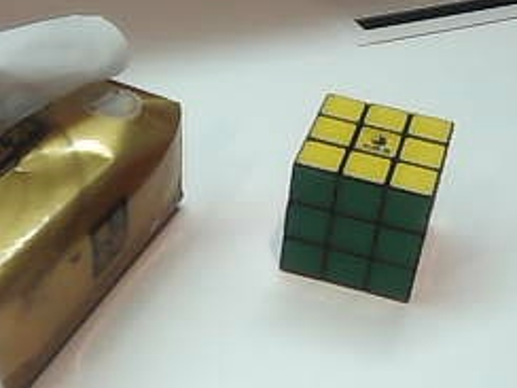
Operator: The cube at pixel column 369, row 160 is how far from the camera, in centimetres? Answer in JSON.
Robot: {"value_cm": 38.2}
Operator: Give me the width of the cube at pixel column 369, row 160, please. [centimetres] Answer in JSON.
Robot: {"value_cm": 5.7}
